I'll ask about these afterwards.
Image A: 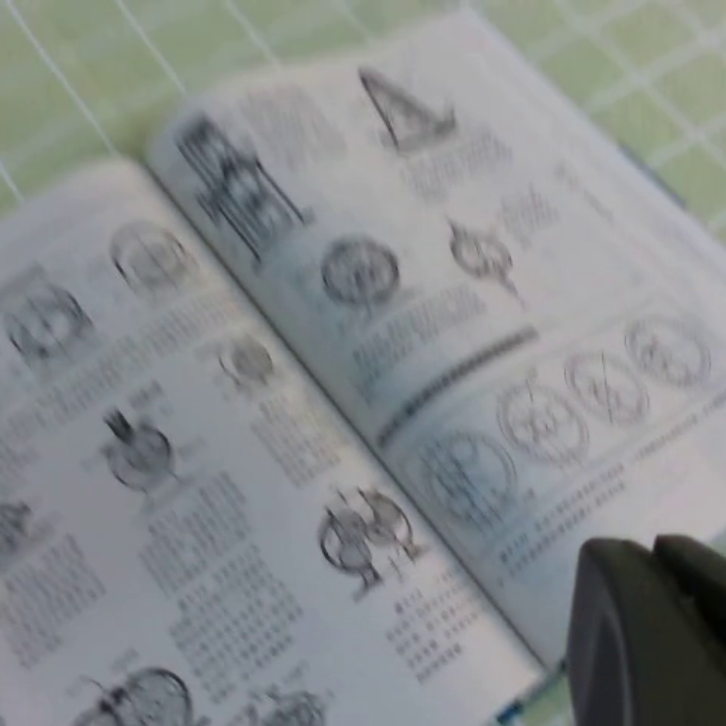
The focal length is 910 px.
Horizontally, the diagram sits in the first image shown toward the right.
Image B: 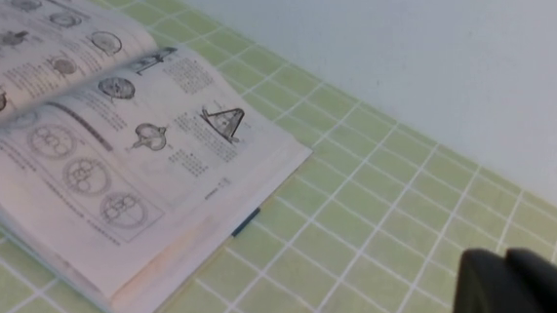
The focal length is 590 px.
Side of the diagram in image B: left.
